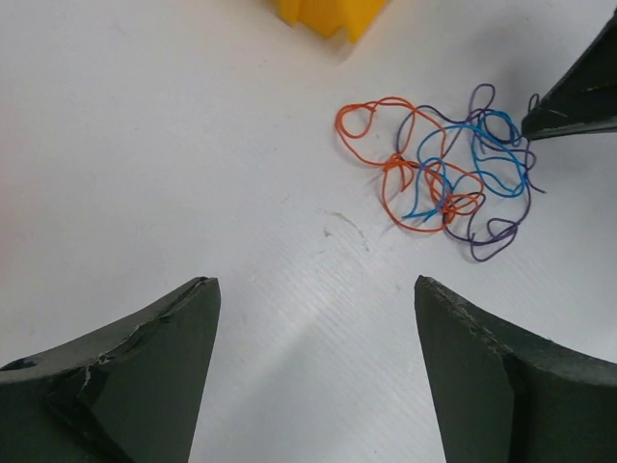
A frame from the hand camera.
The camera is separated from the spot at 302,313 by 26.5 cm.
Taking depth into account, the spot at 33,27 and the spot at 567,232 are 41.0 cm apart.
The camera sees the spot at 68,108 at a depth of 27.7 cm.
